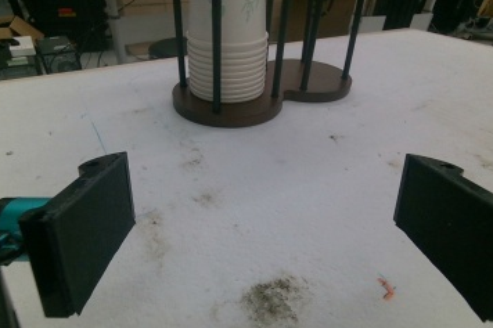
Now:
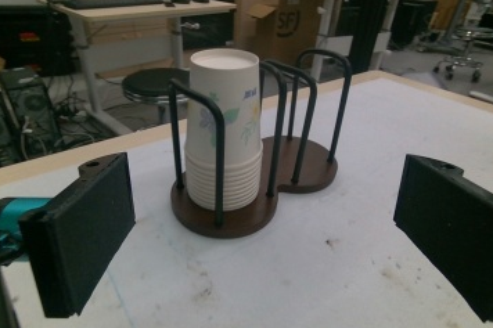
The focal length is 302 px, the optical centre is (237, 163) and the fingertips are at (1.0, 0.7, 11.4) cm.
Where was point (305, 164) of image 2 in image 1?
[313, 74]
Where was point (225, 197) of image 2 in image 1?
[223, 84]
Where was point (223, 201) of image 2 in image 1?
[221, 89]
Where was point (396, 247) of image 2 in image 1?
[407, 146]
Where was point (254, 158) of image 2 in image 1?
[257, 41]
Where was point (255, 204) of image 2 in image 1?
[258, 101]
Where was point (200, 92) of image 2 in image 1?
out of view
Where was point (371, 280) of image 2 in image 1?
[375, 167]
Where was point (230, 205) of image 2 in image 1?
[230, 96]
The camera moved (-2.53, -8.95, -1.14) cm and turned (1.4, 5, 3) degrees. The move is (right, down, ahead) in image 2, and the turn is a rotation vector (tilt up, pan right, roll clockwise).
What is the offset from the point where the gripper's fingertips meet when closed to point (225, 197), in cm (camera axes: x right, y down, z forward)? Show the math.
In image 1: (223, 84)
Lens distortion: small
Without the rotation = (223, 84) rotated by (-1.4, -5, -3) degrees = (193, 93)
Shift in y = 93 - 197 = -104 px
Pixels from centre = 93 - 163 = -70 px
Depth = (focal length * move down - pixels from centre * move ahead) / shift = (302 * (-8.95) - (-70) * (-1.14)) / (-104) = (-2702.9 - 79.8) / (-104) = -2782.7 / (-104) = 26.8 cm
Right of the camera = (x - centre x) * depth / focal length = (225 - 237) * 26.8 / 302 = -1.1 cm
Down from the camera = (y - centre y) * depth / focal length = (197 - 163) * 26.8 / 302 = 3.0 cm
Offset = (right, down, depth) - fingertips = (-1.1, 3.0, 26.8) - (1.0, 0.7, 11.4) = (-2.1, 2.3, 15.4) cm
Between the fingers? no
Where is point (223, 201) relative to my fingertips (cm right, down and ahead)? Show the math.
In image 1: (221, 89)
Lens distortion: small
Without the rotation = (221, 89) rotated by (-1.4, -5, -3) degrees = (191, 98)
Shift in y = 98 - 201 = -103 px
Pixels from centre = 98 - 163 = -65 px
Depth = (focal length * move down - pixels from centre * move ahead) / shift = (302 * (-8.95) - (-65) * (-1.14)) / (-103) = (-2702.9 - 74.1) / (-103) = -2777 / (-103) = 27.0 cm
Right of the camera = (x - centre x) * depth / focal length = (223 - 237) * 27.0 / 302 = -1.3 cm
Down from the camera = (y - centre y) * depth / focal length = (201 - 163) * 27.0 / 302 = 3.4 cm
Offset = (right, down, depth) - fingertips = (-1.3, 3.4, 27.0) - (1.0, 0.7, 11.4) = (-2.3, 2.7, 15.6) cm
Between the fingers? no
